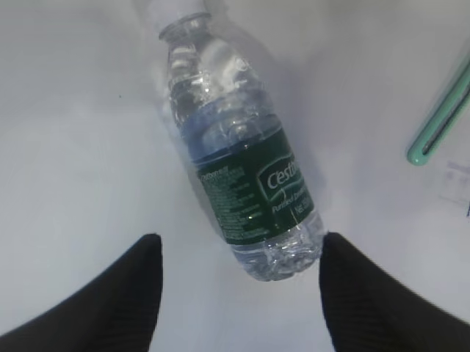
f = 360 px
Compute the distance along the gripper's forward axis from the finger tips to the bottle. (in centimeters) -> 9.5
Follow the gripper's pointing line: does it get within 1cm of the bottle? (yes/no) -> no
